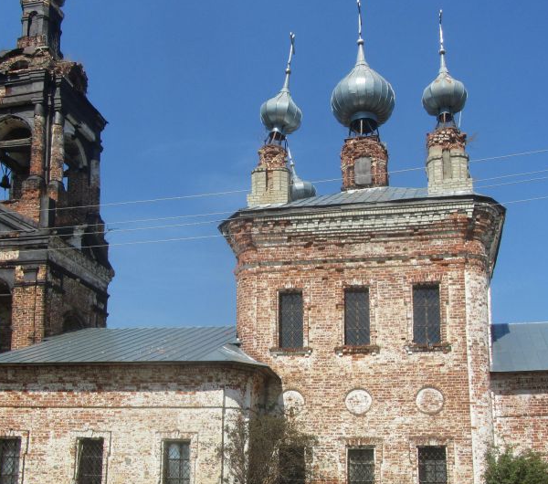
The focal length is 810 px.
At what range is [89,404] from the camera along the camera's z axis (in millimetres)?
18367

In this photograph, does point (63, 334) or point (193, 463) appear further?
point (63, 334)

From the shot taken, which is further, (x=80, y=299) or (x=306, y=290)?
(x=80, y=299)

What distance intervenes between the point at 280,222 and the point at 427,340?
4.50m

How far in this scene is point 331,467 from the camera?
59.8ft

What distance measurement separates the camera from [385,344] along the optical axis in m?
18.8

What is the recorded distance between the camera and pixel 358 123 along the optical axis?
24.3 metres

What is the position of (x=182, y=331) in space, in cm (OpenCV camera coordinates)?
(-235, 231, 2095)

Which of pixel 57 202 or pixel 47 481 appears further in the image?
pixel 57 202

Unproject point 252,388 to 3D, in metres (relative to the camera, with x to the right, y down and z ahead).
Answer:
(-0.48, 3.29, 18.31)

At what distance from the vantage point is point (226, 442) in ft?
56.7

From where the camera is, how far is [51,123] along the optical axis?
2488 cm

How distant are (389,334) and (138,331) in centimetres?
677

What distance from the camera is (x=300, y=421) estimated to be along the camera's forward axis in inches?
735

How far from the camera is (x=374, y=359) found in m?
18.7

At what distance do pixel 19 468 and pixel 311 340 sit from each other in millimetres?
7229

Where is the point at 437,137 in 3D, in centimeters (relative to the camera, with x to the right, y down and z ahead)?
(424, -270, 2091)

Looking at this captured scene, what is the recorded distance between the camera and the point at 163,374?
710 inches

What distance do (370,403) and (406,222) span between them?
429 cm

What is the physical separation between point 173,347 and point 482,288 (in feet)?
24.1

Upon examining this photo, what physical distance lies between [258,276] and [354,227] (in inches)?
104
